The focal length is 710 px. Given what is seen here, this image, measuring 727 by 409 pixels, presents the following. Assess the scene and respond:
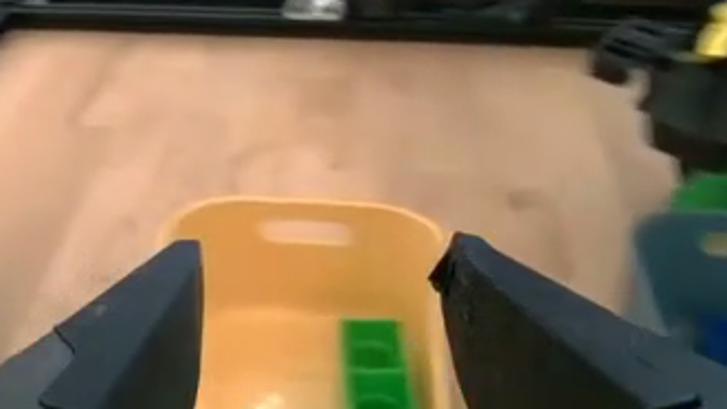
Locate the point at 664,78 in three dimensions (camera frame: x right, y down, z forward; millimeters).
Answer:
(161, -69, 408)

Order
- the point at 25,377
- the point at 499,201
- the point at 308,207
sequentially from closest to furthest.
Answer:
the point at 25,377, the point at 308,207, the point at 499,201

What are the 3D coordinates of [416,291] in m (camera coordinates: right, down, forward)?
(0.026, 0.045, 0.387)

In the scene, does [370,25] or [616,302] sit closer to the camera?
[616,302]

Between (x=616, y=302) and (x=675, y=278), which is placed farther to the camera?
(x=616, y=302)

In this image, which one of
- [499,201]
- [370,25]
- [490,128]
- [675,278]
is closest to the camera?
[675,278]

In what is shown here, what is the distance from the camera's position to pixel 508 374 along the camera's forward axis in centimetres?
8.8

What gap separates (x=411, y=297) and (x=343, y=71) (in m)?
0.295

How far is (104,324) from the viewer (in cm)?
7.6

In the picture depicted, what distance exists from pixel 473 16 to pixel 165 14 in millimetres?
292

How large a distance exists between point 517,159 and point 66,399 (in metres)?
0.510

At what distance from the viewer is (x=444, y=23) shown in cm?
67.0

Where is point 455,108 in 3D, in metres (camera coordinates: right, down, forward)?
(0.073, -0.079, 0.595)

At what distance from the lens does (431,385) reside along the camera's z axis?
0.349 m

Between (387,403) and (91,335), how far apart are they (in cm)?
29.5

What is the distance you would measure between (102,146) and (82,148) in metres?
0.016

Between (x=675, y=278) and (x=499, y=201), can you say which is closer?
(x=675, y=278)

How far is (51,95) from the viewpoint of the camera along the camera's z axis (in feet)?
1.894

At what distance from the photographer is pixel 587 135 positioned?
577mm

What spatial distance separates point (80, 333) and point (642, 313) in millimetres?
330

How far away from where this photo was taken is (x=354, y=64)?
63.8 cm

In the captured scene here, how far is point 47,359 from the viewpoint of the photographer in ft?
0.220

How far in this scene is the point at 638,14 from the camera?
0.701 metres
